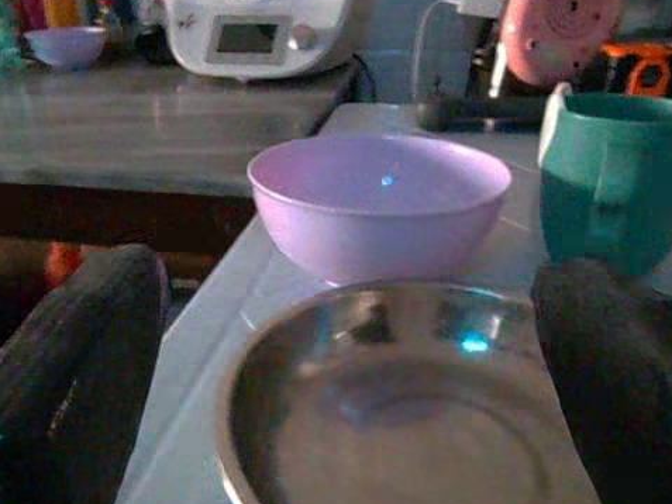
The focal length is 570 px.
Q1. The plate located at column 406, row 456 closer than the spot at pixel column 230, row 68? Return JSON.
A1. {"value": true}

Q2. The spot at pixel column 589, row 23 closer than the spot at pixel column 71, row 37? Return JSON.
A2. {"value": true}

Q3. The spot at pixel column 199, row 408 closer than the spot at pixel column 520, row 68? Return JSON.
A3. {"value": true}

